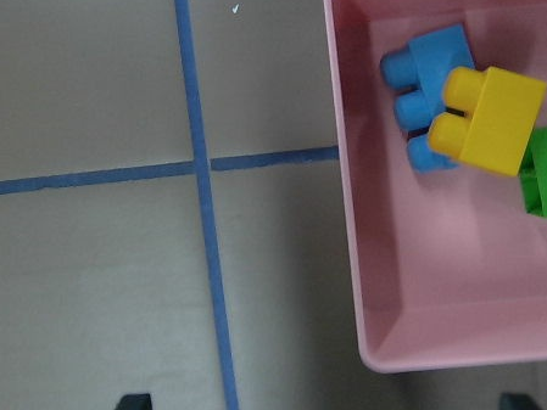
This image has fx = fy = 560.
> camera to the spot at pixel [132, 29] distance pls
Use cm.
About 42.7 cm
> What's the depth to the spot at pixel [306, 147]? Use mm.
About 426 mm
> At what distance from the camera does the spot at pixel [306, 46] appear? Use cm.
About 42.1 cm
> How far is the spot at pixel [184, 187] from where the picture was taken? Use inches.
About 17.1 in
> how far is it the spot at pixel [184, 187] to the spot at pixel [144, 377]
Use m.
About 0.153 m
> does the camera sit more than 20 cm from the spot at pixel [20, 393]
Yes
